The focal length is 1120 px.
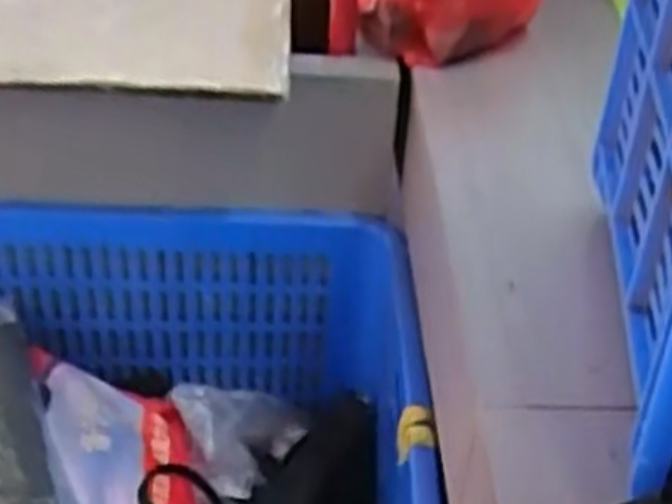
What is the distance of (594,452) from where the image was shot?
584 mm

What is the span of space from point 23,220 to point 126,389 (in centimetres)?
18.5

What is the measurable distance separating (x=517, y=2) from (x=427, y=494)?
401 millimetres

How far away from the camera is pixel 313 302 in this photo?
1003 mm

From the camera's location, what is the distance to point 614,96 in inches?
28.70

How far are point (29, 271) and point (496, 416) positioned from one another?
1.709ft

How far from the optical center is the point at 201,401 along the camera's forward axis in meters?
1.03

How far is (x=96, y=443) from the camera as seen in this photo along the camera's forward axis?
942 mm

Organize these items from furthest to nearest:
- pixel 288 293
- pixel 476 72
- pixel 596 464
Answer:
pixel 288 293 > pixel 476 72 > pixel 596 464

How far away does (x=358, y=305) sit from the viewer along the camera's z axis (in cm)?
99.1

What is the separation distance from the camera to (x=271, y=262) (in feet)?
3.20

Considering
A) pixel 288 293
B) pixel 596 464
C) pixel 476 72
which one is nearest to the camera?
pixel 596 464

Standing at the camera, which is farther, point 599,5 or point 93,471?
point 599,5

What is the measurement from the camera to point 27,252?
971 mm

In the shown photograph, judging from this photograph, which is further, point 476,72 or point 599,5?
point 599,5

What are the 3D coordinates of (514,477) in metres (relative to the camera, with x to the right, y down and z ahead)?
(0.096, 0.122, 0.596)

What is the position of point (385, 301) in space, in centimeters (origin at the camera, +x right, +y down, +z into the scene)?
(4.3, 4.3, 97.1)

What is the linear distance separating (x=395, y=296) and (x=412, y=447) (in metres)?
0.23

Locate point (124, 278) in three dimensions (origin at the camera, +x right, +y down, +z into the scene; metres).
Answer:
(-0.184, 0.025, 0.997)

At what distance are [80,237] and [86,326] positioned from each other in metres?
0.09

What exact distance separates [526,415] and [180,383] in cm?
49.2

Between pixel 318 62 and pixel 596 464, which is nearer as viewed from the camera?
pixel 596 464

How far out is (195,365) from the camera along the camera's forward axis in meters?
1.06
